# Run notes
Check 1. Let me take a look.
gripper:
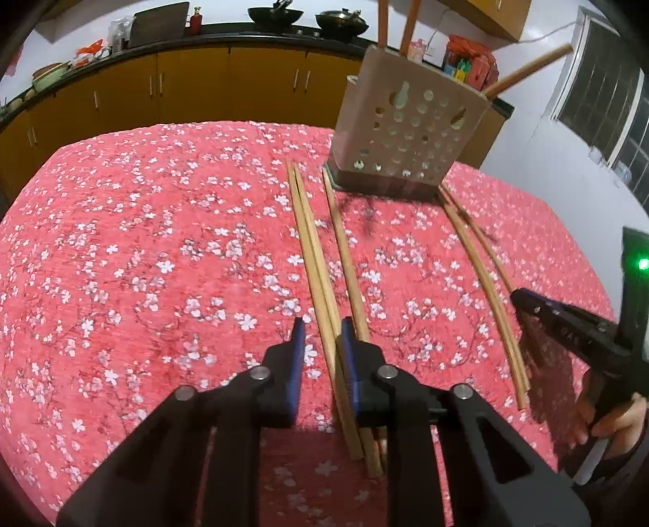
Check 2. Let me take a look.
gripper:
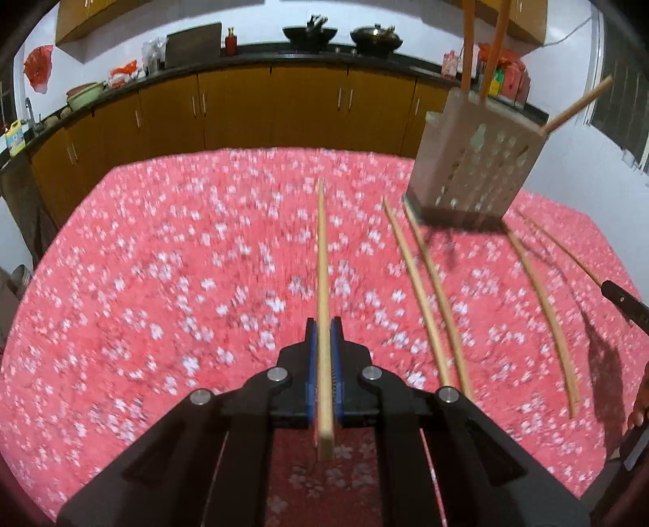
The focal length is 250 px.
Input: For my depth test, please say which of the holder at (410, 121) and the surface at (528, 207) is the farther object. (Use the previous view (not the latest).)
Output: the surface at (528, 207)
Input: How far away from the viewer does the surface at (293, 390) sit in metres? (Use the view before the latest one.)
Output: 0.070 m
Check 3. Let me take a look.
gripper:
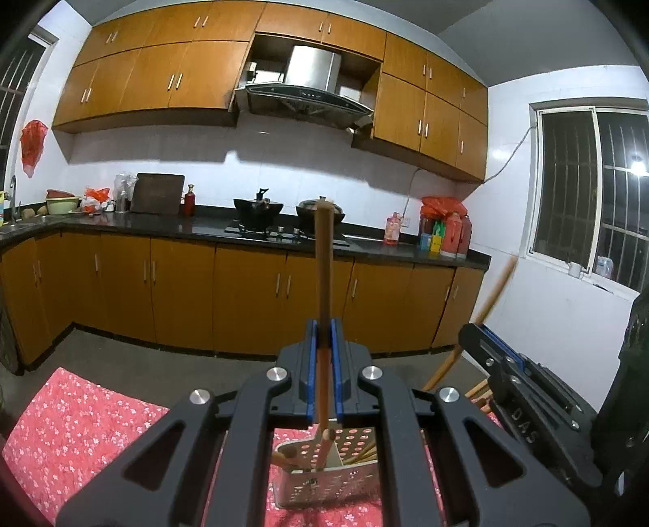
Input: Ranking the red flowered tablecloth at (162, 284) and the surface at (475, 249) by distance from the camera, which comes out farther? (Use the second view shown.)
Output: the surface at (475, 249)
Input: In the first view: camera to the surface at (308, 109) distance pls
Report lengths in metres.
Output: 1.163 m
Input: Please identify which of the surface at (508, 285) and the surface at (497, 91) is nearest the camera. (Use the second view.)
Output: the surface at (508, 285)
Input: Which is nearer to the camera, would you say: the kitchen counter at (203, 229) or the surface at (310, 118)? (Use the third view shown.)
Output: the kitchen counter at (203, 229)
